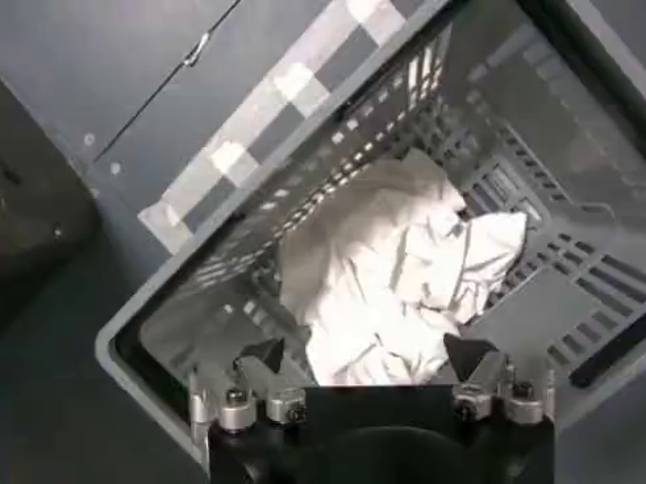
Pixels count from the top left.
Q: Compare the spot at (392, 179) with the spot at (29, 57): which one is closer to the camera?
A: Closer: the spot at (392, 179)
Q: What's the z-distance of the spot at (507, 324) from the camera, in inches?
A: Somewhere near 17.6 inches.
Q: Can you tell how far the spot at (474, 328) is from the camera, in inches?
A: Approximately 19.1 inches.
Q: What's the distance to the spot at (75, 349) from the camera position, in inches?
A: Looks like 24.0 inches.
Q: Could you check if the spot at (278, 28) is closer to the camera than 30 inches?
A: Yes
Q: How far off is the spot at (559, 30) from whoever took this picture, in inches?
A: 11.0 inches, roughly.
